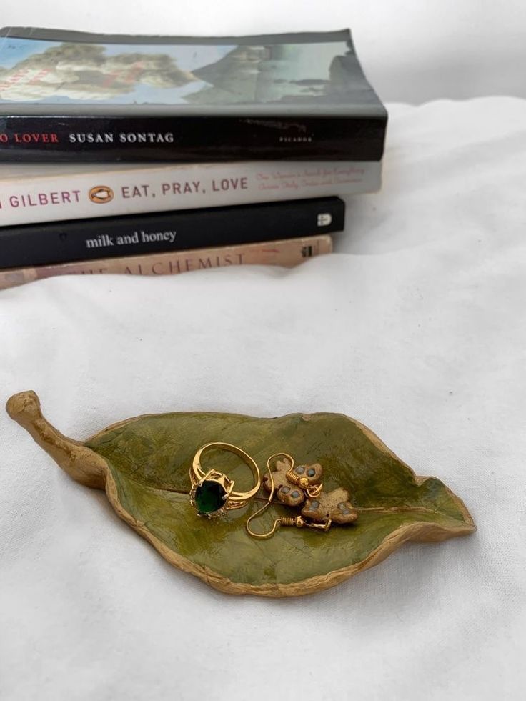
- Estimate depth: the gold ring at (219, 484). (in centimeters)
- Roughly 35.3 cm from the viewpoint.
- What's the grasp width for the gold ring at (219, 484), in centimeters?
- Probably around 2.0 cm.
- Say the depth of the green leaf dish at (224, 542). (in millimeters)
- Around 349 mm.
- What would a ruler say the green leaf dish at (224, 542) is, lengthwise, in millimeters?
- Roughly 147 mm at its longest.
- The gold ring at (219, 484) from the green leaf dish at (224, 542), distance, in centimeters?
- 1.7 cm or so.
